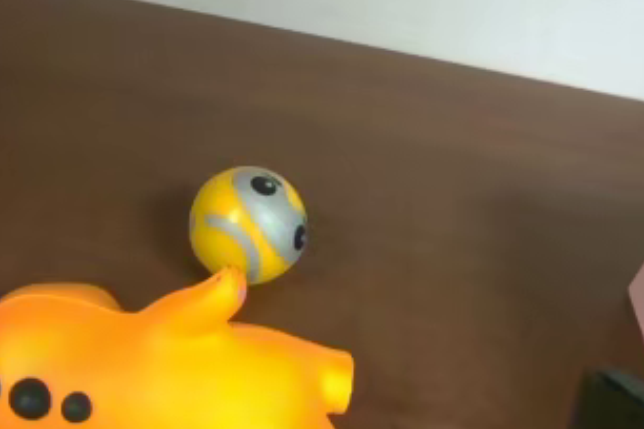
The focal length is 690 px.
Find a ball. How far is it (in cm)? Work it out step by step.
Location: (247, 215)
Opposite edges: (190, 225), (306, 225)
Span in pixels = 306 - 190 = 116 px
Real span ~ 5.4 cm
Depth = focal length * real span / span in pixels = 690 * 5.4 / 116 = 32.1 cm
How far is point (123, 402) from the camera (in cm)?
21.4
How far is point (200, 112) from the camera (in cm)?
47.4
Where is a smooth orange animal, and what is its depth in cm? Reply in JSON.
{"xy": [163, 394], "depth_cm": 21.4}
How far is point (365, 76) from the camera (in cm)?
55.5
